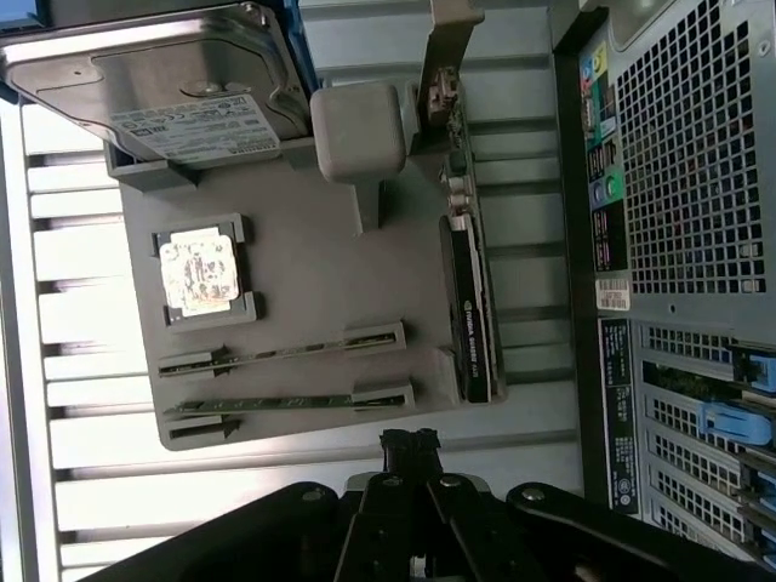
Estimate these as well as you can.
Suppose I rotate this shot 90° clockwise to make it portrait. Will the white label at (612, 291) sit higher or lower in the frame than the square silver processor chip at (198, 257)?
Answer:
Lower.
After a horizontal flip of the image, would the square silver processor chip at (198, 257) sit on the right side of the white label at (612, 291)?
Answer:
Yes.
